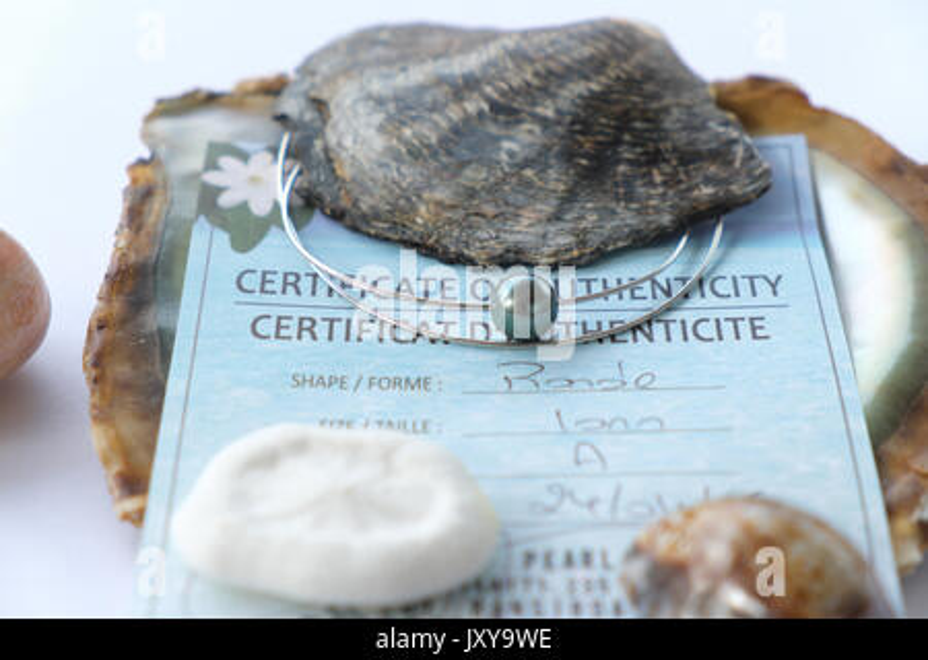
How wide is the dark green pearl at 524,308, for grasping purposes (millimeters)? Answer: 10 millimeters.
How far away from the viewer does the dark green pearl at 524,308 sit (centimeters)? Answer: 23 centimeters.
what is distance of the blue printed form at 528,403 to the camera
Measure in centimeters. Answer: 22 centimeters.
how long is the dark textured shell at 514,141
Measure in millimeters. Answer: 79 millimeters.
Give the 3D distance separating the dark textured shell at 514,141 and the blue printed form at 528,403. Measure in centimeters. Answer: 5 centimeters.
